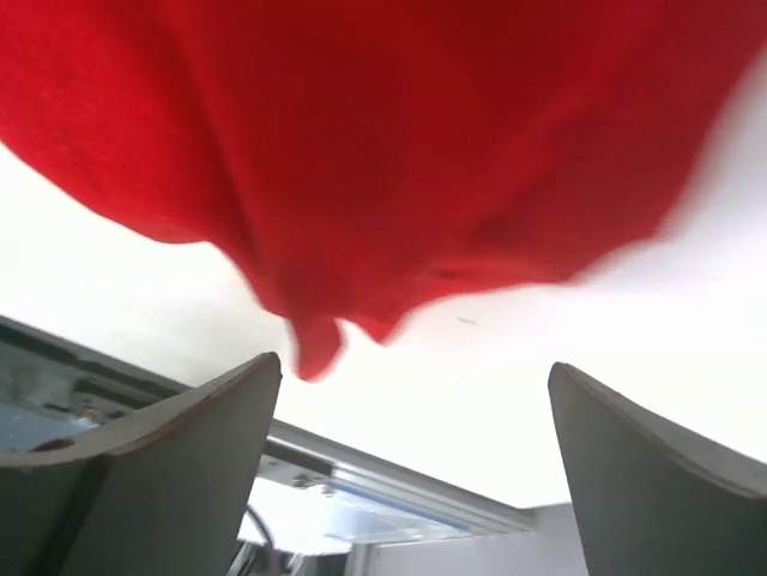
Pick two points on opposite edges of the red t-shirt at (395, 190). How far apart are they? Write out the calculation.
Physical size ≈ 19.1 cm
Endpoints: (64, 190), (683, 190)
Size in the image = 683 − 64 = 619 px
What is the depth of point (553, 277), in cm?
16.2
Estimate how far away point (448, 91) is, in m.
0.113
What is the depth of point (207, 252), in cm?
18.3
